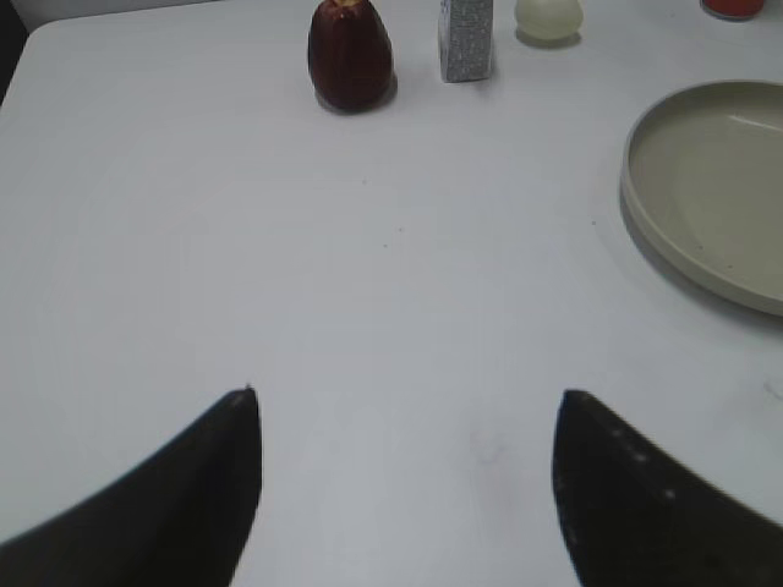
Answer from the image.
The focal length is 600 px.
Check the distance from my fingertips to the plate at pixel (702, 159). Answer in m.
Answer:
0.391 meters
